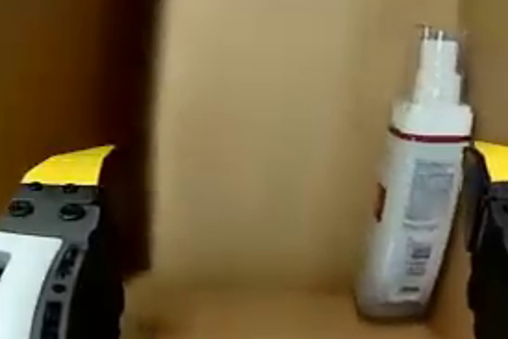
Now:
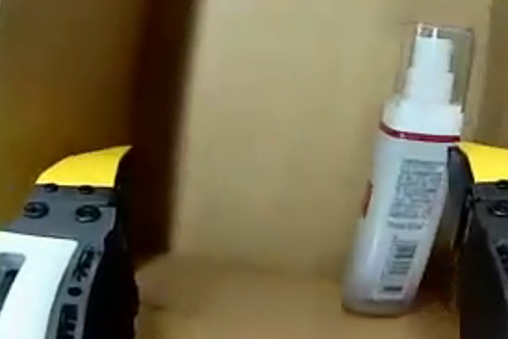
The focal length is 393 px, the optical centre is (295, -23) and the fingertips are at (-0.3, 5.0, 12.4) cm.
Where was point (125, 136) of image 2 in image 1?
[103, 138]
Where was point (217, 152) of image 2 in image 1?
[195, 161]
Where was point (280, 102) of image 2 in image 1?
[258, 109]
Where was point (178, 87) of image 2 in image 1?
[151, 96]
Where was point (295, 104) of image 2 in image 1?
[273, 110]
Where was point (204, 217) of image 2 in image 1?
[186, 228]
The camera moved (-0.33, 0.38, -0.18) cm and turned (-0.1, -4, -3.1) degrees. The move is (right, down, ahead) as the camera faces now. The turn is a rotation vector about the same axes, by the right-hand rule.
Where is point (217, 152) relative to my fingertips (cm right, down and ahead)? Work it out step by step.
Same point in image 1: (195, 161)
Lens distortion: too large to triangulate
Estimated depth ≈ 15.3 cm
Right of the camera ≈ -3.3 cm
Down from the camera ≈ 7.5 cm
Offset = (right, down, depth) − fingertips = (-3.3, 7.5, 15.3) − (-0.3, 5.0, 12.4) = (-3.0, 2.5, 2.9) cm
Is that point where the fingertips would close? no
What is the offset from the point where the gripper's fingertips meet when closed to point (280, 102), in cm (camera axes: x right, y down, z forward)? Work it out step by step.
Same point in image 1: (258, 109)
Lens distortion: too large to triangulate
Estimated depth ≈ 15.6 cm
Right of the camera ≈ -0.6 cm
Down from the camera ≈ 5.2 cm
Offset = (right, down, depth) − fingertips = (-0.6, 5.2, 15.6) − (-0.3, 5.0, 12.4) = (-0.3, 0.2, 3.2) cm
Is that point where the fingertips would close? no
